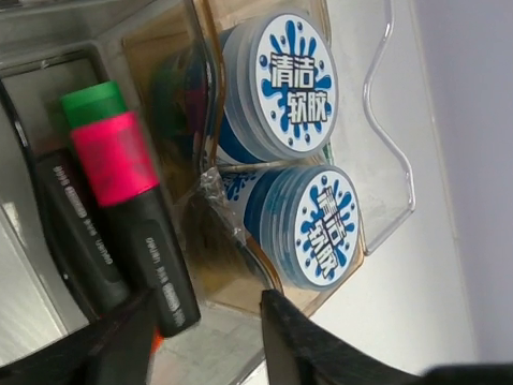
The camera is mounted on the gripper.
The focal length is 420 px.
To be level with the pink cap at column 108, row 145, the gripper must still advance 2.1 in.
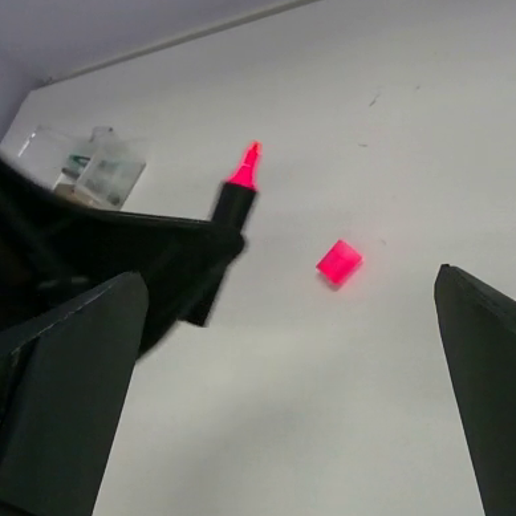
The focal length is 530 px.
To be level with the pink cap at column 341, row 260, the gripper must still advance 6.2 in.
